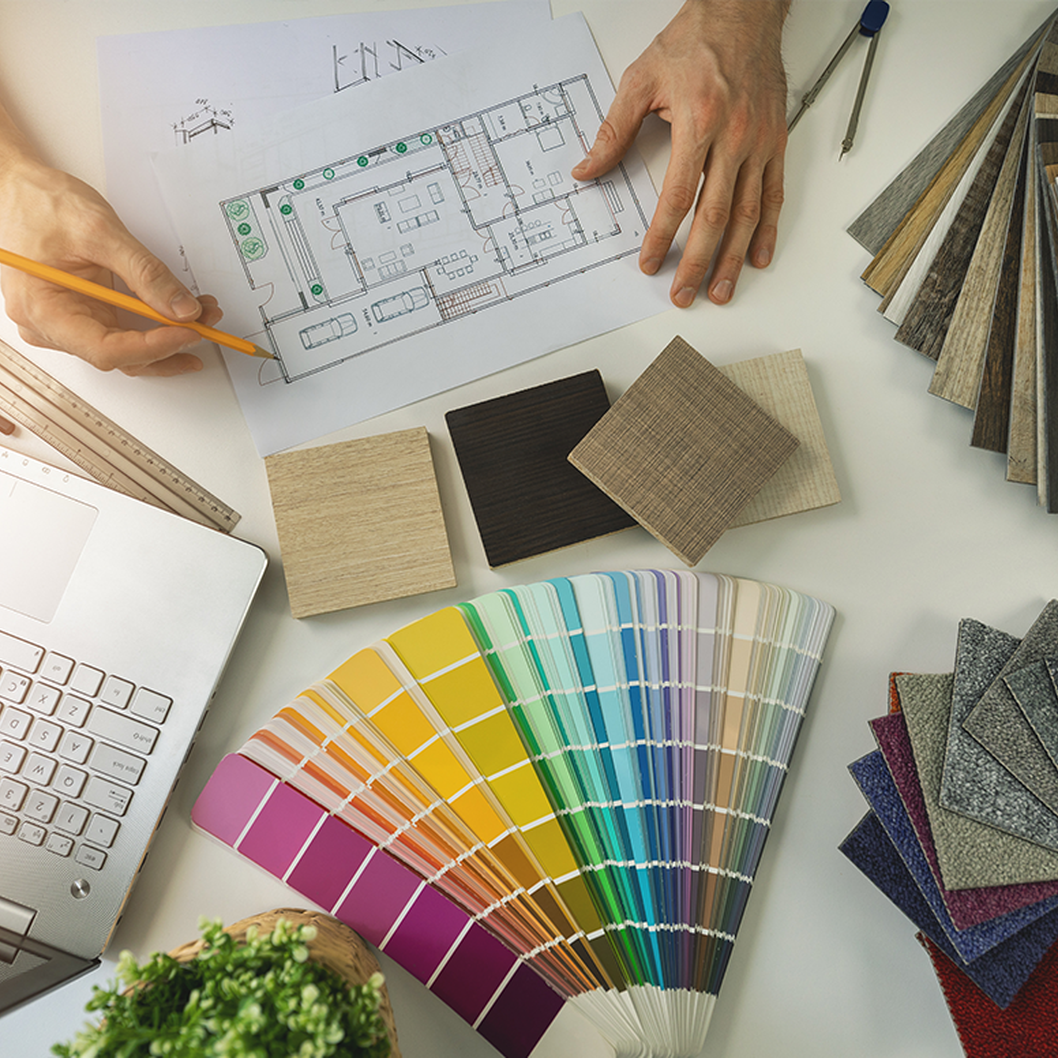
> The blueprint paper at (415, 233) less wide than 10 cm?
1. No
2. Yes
1
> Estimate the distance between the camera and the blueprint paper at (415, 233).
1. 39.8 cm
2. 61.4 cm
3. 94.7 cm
2
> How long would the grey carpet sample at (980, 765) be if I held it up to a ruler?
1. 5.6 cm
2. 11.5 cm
2
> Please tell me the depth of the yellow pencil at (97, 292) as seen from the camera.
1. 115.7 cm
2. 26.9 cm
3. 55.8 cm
3
